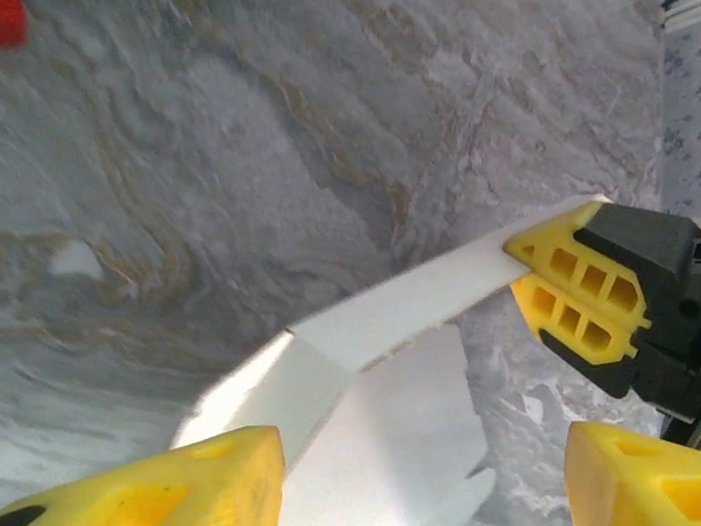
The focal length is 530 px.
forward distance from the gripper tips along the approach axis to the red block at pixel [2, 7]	6.4 inches
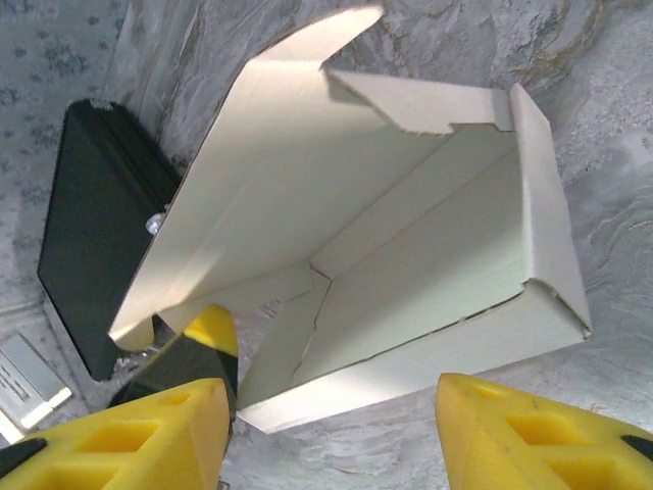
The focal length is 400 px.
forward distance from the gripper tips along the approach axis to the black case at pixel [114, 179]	12.2 inches
